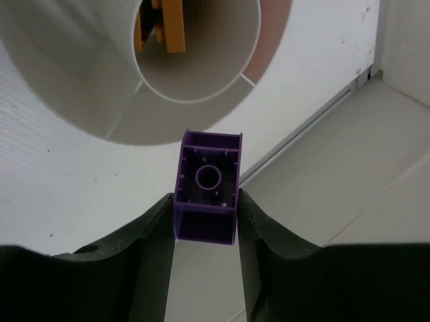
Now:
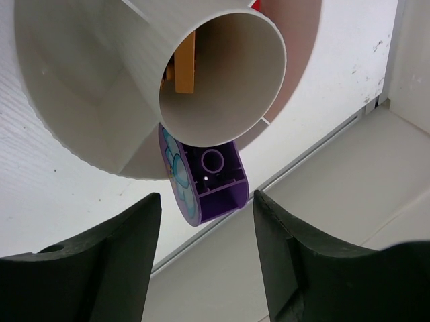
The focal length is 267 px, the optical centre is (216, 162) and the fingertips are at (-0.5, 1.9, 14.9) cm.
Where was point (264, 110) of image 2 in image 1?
[242, 65]
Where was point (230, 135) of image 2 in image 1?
[212, 91]
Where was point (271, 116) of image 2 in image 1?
[253, 76]
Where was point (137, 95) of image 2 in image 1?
[118, 55]
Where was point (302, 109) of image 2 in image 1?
[292, 81]
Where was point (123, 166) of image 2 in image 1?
[112, 129]
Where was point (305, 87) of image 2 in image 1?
[291, 56]
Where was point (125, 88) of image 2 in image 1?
[108, 53]
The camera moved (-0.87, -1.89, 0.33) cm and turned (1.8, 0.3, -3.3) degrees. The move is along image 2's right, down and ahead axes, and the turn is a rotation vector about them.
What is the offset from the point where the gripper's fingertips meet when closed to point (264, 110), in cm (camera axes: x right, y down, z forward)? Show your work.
In image 1: (242, 65)
Lens distortion: small
Without the rotation = (242, 65) rotated by (-1.8, -0.3, 3.3) degrees = (246, 76)
Shift in y = 76 − 110 = -34 px
Pixels from centre = 76 − 162 = -86 px
Depth = (focal length × move down − pixels from centre × move ahead) ÷ shift = (267 × (-1.89) − (-86) × 0.33) ÷ (-34) = (-504.63 − (-28.38)) ÷ (-34) = -476.25 ÷ (-34) = 14.0 cm
Right of the camera = (x − centre x) × depth ÷ focal length = (264 − 216) × 14.0 ÷ 267 = 2.5 cm
Down from the camera = (y − centre y) × depth ÷ focal length = (110 − 162) × 14.0 ÷ 267 = -2.7 cm
Offset = (right, down, depth) − fingertips = (2.5, -2.7, 14.0) − (-0.5, 1.9, 14.9) = (3.0, -4.6, -0.9) cm
Would closing now pinch that exact spot? no
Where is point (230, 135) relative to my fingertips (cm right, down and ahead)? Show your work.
In image 1: (212, 91)
Lens distortion: small
Without the rotation = (212, 91) rotated by (-1.8, -0.3, 3.3) degrees = (214, 100)
Shift in y = 100 − 135 = -35 px
Pixels from centre = 100 − 162 = -62 px
Depth = (focal length × move down − pixels from centre × move ahead) ÷ shift = (267 × (-1.89) − (-62) × 0.33) ÷ (-35) = (-504.63 − (-20.46)) ÷ (-35) = -484.17 ÷ (-35) = 13.8 cm
Right of the camera = (x − centre x) × depth ÷ focal length = (230 − 216) × 13.8 ÷ 267 = 0.7 cm
Down from the camera = (y − centre y) × depth ÷ focal length = (135 − 162) × 13.8 ÷ 267 = -1.4 cm
Offset = (right, down, depth) − fingertips = (0.7, -1.4, 13.8) − (-0.5, 1.9, 14.9) = (1.2, -3.3, -1.1) cm
Would closing now pinch that exact spot? no
